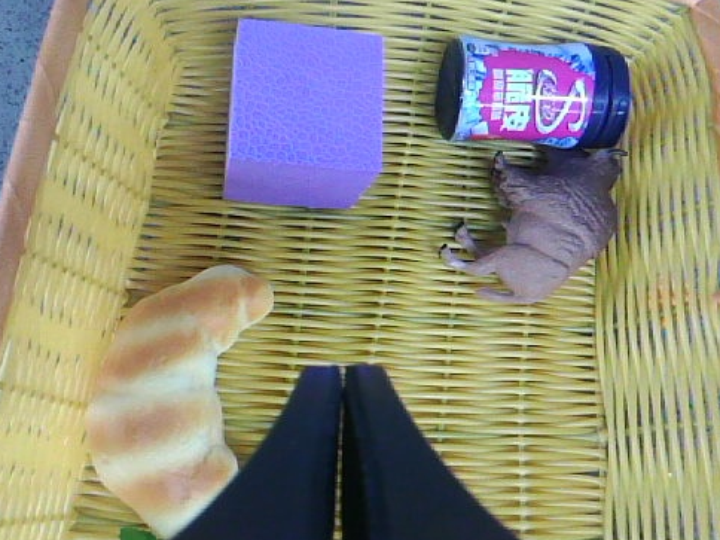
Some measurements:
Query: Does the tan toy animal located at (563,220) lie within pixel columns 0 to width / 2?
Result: no
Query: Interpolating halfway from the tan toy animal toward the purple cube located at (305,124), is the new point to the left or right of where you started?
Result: left
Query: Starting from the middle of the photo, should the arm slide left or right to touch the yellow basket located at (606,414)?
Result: right
